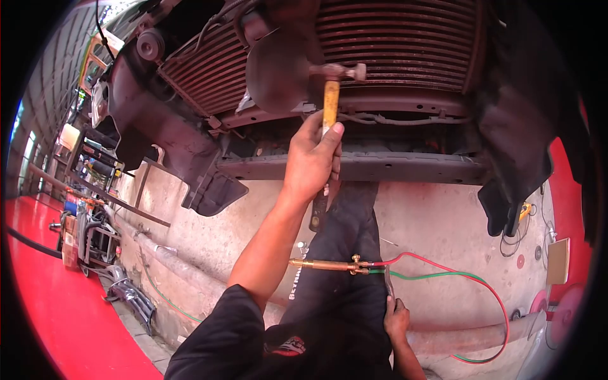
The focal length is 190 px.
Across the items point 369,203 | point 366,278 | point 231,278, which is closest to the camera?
point 231,278

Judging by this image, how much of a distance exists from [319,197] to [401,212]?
71.4cm

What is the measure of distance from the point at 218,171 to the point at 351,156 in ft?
1.30

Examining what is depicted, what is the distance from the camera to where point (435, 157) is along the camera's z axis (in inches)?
13.39

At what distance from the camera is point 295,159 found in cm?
25.8

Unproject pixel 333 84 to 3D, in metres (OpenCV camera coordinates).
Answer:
(0.045, -0.163, 0.240)

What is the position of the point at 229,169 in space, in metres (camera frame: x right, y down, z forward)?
(-0.218, -0.088, 0.558)

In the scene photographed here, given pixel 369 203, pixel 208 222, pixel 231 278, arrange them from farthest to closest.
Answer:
1. pixel 208 222
2. pixel 369 203
3. pixel 231 278

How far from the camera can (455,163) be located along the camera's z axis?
319 mm

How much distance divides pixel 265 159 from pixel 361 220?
0.41 meters

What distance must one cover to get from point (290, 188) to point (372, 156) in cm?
22.5

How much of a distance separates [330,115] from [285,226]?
17.6 cm

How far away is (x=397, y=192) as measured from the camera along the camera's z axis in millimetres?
908

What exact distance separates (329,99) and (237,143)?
1.663 ft

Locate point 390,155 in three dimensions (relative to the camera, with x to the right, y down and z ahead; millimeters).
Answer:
(190, -92, 378)

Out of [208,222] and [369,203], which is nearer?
[369,203]

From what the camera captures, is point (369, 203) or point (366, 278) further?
point (369, 203)

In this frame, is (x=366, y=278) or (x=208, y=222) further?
(x=208, y=222)

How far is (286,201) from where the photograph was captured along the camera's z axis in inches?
10.70

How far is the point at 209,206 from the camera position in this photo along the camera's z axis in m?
0.56

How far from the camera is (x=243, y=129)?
629mm

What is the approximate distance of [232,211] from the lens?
1.24 meters

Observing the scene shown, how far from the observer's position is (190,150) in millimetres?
472
